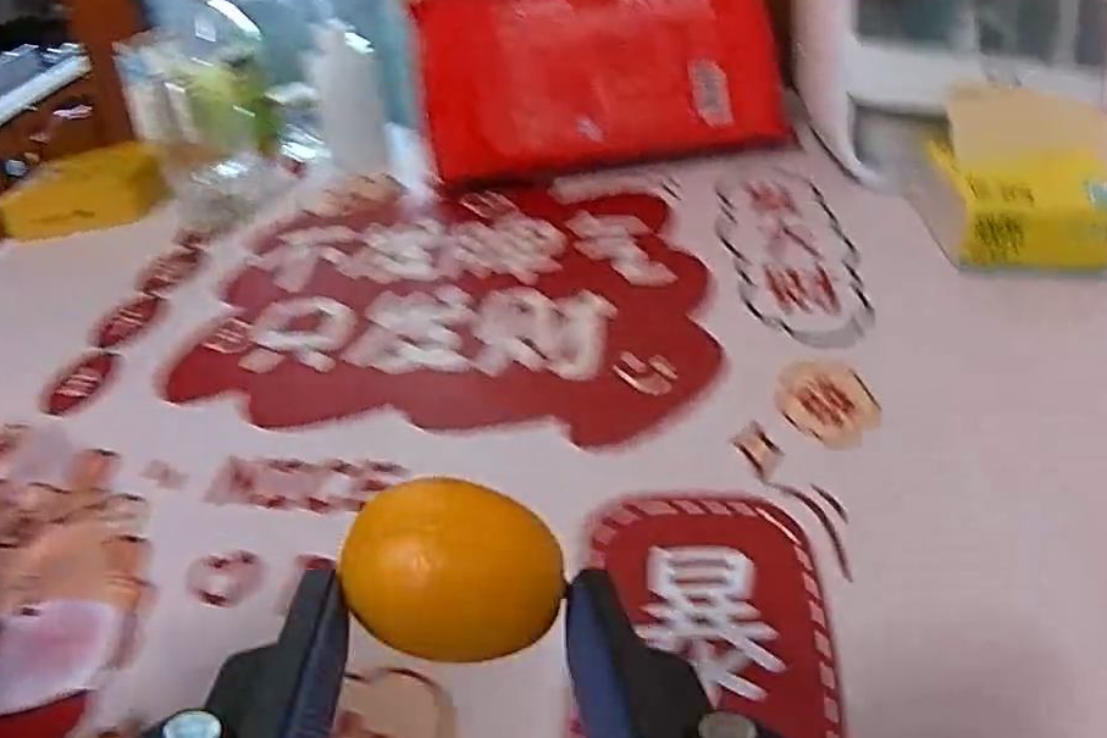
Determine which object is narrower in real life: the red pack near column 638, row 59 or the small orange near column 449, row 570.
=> The small orange.
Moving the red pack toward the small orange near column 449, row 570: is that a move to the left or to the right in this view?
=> Left.
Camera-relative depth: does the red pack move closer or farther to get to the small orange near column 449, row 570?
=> Closer.
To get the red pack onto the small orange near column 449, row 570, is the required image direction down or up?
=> Down.
